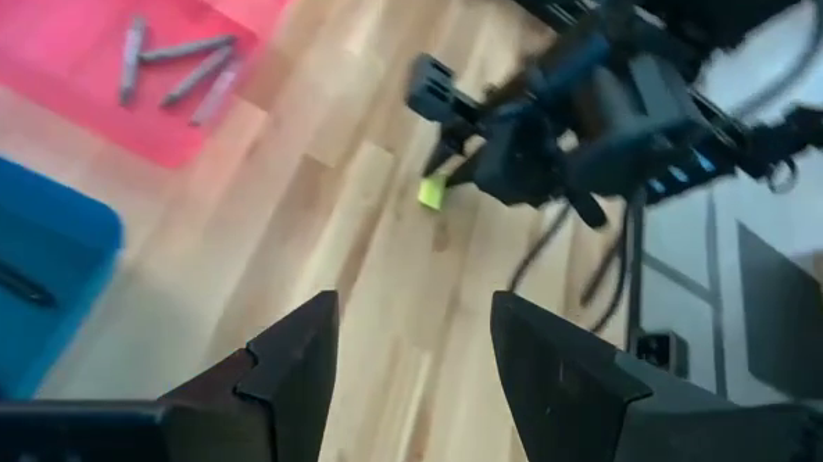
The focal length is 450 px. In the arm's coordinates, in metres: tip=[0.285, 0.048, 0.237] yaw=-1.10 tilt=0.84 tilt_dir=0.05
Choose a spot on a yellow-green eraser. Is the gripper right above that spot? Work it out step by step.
Yellow-green eraser: at (432, 185)
Going straight down, the gripper lands at: (250, 388)
Error right in the picture ≈ 0.157 m
Error up in the picture ≈ 0.200 m
Picture right, in the arm's axes = (cos(yaw), sin(yaw)) = (cos(-1.10), sin(-1.10)) = (0.454, -0.891)
Picture up, in the arm's axes = (-sin(yaw), cos(yaw)) = (0.891, 0.454)
Move = error right · picture right + error up · picture up = 0.157 · (0.454, -0.891) + 0.200 · (0.891, 0.454) = (0.249, -0.049) m
Goal = tip + move = (0.285, 0.048) + (0.249, -0.049) = (0.534, -0.001) m
Length of the move = √(0.249² + (-0.049)²) = 0.254 m
Lined up (within 0.02 m)? 0.254 ≥ 0.02, so no
